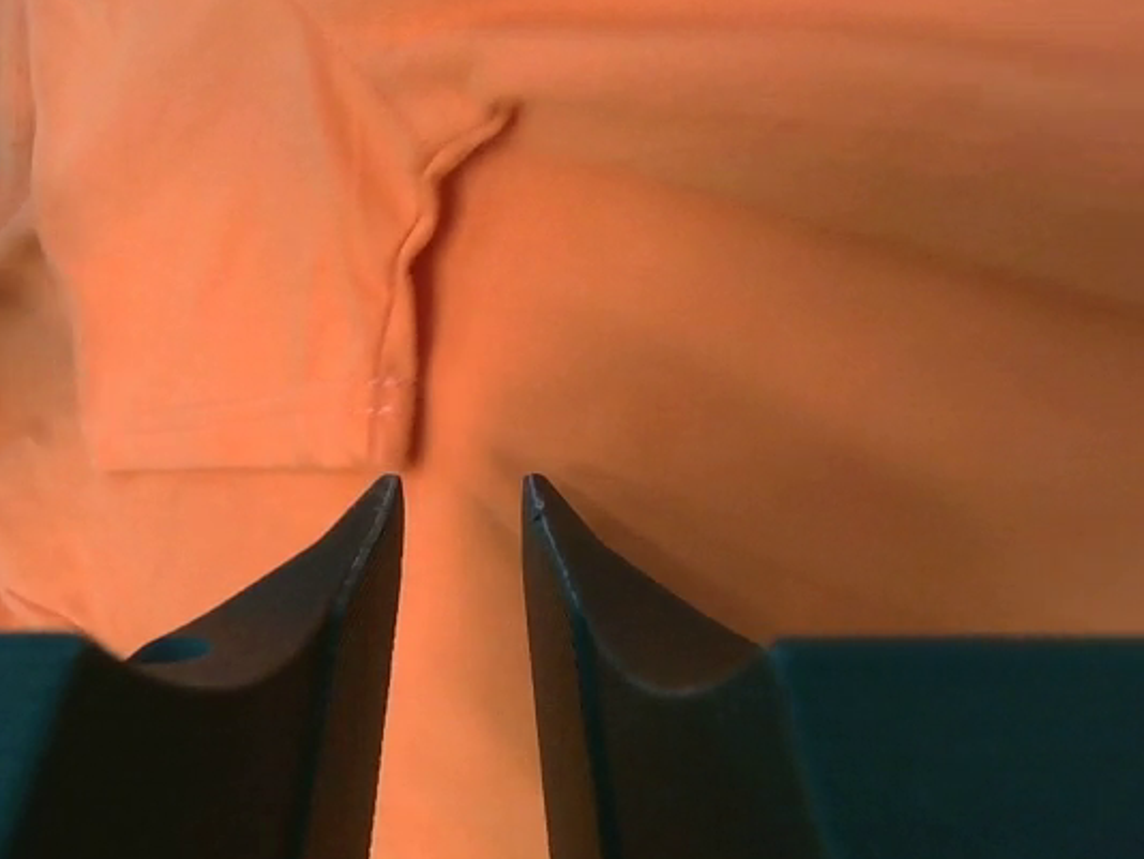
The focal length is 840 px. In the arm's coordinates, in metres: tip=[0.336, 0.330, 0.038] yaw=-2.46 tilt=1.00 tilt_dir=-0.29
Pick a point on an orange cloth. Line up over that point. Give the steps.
Orange cloth: pixel (708, 193)
Going straight down, the gripper lands at: (532, 476)
Gap right in the image ≈ 0.036 m
Gap up in the image ≈ 0.051 m
Image right, in the arm's axes = (cos(yaw), sin(yaw)) = (cos(-2.46), sin(-2.46)) = (-0.777, -0.630)
Image up, in the arm's axes = (-sin(yaw), cos(yaw)) = (0.630, -0.777)
Move = gap right * image right + gap up * image up = 0.036 * (-0.777, -0.630) + 0.051 * (0.630, -0.777) = (0.004, -0.062) m
Target = tip + move = (0.336, 0.330) + (0.004, -0.062) = (0.340, 0.268) m
Distance to move = sqrt(0.004^2 + (-0.062)^2) = 0.062 m
Lined up to begin with (within 0.02 m)? 0.062 >= 0.02, so no
